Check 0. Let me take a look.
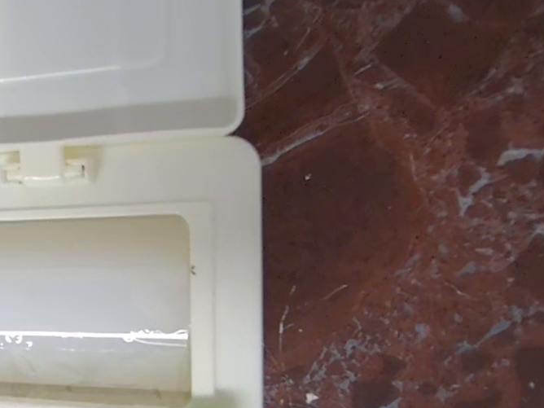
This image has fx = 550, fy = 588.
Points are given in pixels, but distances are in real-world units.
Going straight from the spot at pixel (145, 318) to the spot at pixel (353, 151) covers 4.6 in.
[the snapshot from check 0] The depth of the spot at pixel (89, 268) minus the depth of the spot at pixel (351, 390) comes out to -3.1 in.
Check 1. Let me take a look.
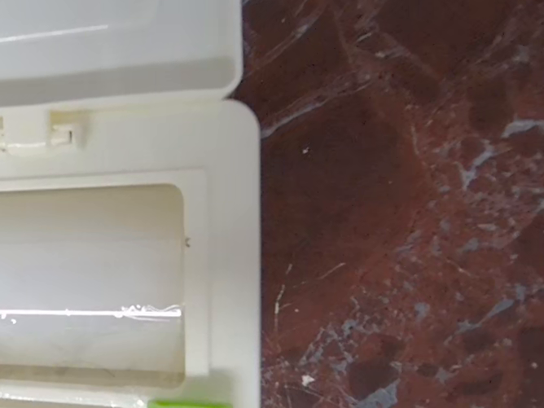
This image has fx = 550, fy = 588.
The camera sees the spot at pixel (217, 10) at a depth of 6.0 in.
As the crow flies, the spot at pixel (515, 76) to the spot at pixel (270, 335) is 4.7 in.
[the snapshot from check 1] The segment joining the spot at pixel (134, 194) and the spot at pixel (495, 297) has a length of 5.7 in.
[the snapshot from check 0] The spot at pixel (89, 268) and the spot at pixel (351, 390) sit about 4.9 in from each other.
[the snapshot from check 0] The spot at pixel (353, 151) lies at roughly 9.6 in from the camera.
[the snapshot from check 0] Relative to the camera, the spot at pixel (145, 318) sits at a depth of 6.3 in.
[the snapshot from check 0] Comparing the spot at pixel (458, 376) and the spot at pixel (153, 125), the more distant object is the spot at pixel (458, 376).
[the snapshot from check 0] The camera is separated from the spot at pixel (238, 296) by 6.4 in.
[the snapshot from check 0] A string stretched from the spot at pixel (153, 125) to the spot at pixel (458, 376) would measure 6.0 in.
